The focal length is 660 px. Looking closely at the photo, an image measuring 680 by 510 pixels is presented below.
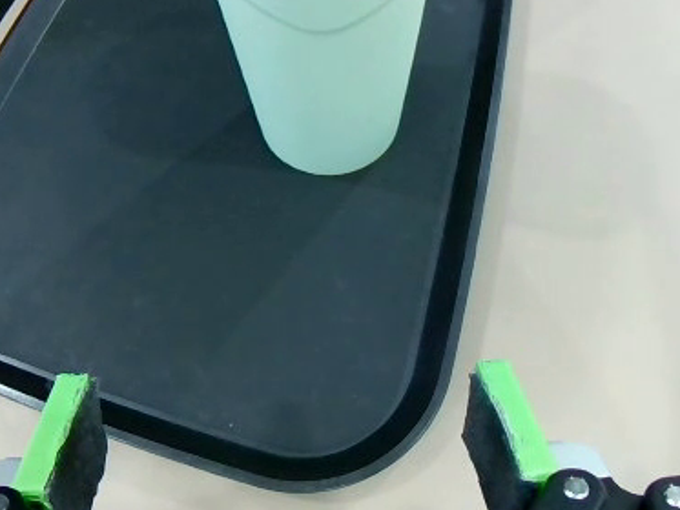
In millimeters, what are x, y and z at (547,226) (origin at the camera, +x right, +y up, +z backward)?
(94, 12, -290)

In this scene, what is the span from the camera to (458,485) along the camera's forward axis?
0.815ft

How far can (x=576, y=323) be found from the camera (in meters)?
0.273

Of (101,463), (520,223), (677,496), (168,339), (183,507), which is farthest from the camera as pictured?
(520,223)

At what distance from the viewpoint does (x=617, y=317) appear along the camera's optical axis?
274 millimetres

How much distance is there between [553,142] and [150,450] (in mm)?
228

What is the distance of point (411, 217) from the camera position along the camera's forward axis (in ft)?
0.951

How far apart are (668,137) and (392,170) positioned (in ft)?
0.484

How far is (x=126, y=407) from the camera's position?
0.258 meters

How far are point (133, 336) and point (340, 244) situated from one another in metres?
0.097

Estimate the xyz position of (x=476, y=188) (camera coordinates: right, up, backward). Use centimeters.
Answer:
(6.0, 2.8, -28.3)

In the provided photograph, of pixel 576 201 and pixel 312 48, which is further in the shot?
pixel 576 201

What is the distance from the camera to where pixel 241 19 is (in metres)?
0.207

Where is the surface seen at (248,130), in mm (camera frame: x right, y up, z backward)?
(-43, 59, -308)

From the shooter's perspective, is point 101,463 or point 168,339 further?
point 168,339

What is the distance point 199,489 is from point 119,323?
0.258 ft

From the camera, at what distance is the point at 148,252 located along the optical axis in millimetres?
284

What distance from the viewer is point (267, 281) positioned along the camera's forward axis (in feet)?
0.916

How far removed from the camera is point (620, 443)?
253mm

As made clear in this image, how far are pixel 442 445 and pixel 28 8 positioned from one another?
0.321 metres

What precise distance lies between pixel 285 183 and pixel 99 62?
12.7 centimetres

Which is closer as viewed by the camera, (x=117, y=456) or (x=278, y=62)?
(x=278, y=62)

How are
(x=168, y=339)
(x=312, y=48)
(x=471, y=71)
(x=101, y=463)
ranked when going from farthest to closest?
1. (x=471, y=71)
2. (x=168, y=339)
3. (x=312, y=48)
4. (x=101, y=463)
